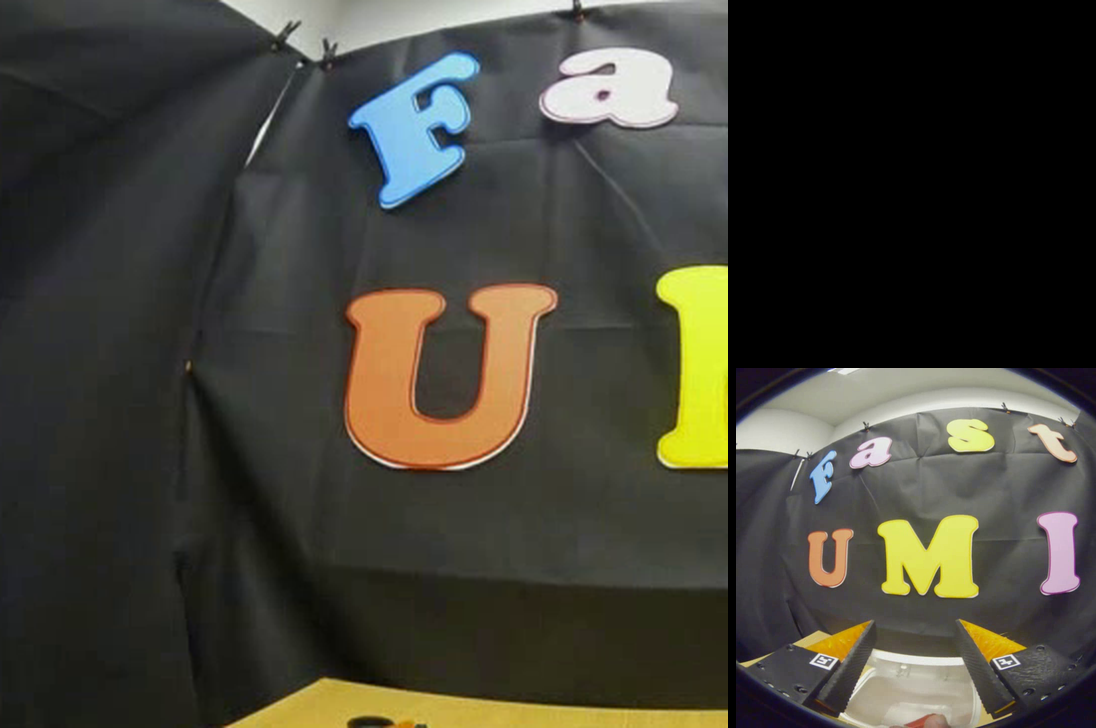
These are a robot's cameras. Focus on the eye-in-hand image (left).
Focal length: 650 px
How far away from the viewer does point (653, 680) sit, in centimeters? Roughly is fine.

Approximately 57 cm.

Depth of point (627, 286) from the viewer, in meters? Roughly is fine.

0.78 m.

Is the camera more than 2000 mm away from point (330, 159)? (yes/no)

no

